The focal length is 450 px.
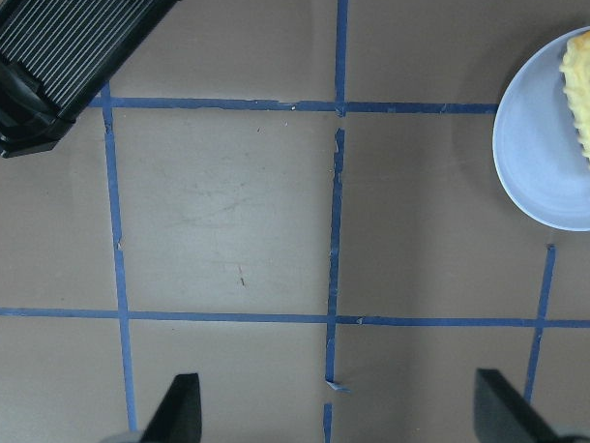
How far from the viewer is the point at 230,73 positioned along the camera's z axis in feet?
1.49

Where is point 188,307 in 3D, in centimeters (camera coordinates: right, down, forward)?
(-12.4, 9.9, 52.0)

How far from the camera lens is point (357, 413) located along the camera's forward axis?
55.2cm

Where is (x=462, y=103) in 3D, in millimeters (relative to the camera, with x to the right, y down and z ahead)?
(171, -120, 456)

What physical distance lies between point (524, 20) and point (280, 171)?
0.925 ft

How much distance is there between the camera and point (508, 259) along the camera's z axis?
0.50 m

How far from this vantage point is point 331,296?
0.51 metres

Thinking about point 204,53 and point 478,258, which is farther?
point 478,258

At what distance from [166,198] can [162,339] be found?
0.17 meters

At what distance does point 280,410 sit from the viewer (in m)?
0.55

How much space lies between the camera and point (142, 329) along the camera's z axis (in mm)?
528

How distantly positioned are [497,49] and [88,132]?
42.3 cm

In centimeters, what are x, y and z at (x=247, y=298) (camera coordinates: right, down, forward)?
(-5.5, 8.8, 51.6)

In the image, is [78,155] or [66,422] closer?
[78,155]

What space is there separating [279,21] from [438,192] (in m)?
0.24

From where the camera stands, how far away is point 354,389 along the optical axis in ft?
1.78

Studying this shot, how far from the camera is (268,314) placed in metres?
0.52

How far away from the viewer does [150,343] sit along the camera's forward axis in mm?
533

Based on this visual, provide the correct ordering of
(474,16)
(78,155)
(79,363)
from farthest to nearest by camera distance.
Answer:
(79,363)
(78,155)
(474,16)

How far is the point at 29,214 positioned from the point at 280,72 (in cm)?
31.5

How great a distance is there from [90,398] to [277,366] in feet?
0.77

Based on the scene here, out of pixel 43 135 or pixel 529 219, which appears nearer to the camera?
pixel 43 135

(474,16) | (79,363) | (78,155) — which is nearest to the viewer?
(474,16)
